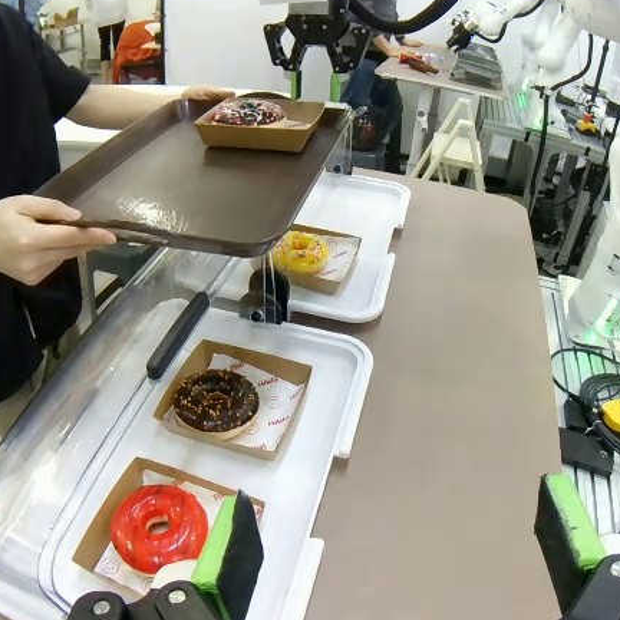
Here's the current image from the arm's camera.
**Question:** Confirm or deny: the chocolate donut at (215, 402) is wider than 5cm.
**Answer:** Yep

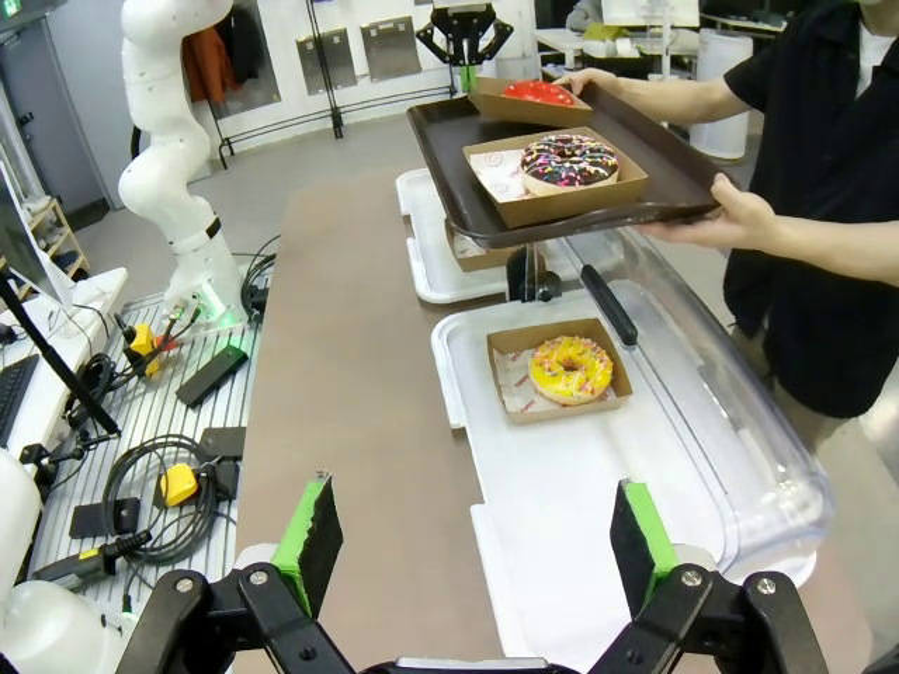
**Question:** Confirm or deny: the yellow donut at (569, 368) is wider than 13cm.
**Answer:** Nope

